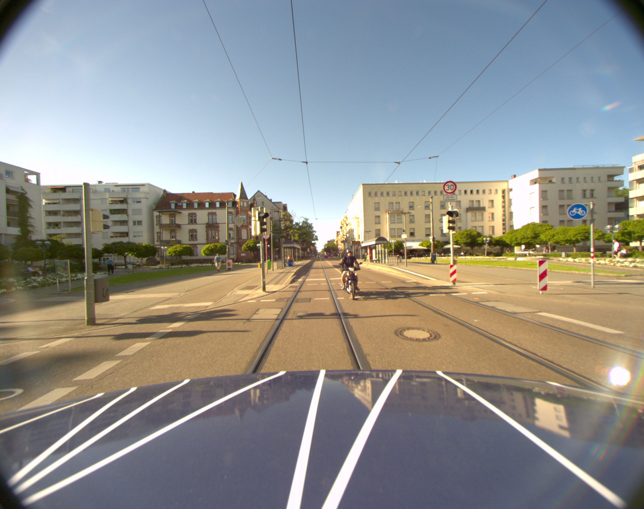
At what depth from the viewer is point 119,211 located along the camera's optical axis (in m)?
54.9

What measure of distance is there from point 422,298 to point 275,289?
659 centimetres

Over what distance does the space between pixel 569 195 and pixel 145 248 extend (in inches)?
3630

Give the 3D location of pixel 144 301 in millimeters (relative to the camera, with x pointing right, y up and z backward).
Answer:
(-7179, -1795, -9070)

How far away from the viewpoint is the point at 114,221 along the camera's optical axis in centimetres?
5570

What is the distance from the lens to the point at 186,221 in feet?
183

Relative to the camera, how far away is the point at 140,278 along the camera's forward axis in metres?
17.9

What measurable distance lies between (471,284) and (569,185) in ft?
202

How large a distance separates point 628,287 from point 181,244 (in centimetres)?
5974

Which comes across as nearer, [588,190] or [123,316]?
[123,316]

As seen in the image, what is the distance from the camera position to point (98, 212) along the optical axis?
55.3m

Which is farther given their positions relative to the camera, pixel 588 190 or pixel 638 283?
pixel 588 190

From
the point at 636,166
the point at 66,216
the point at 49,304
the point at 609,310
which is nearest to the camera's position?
the point at 609,310

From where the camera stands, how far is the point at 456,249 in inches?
2204

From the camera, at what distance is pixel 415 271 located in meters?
16.3

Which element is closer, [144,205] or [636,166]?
[636,166]

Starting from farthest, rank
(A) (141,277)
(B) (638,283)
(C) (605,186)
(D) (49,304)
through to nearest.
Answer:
1. (C) (605,186)
2. (A) (141,277)
3. (B) (638,283)
4. (D) (49,304)

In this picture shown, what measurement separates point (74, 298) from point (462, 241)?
188ft

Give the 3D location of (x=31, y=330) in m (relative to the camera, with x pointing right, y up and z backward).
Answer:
(-7.42, -1.88, -5.75)

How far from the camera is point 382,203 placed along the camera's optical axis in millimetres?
55611

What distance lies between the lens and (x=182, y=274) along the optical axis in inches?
878

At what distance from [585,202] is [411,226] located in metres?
35.6

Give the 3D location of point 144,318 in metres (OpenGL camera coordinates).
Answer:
(-5.16, -1.78, -6.51)
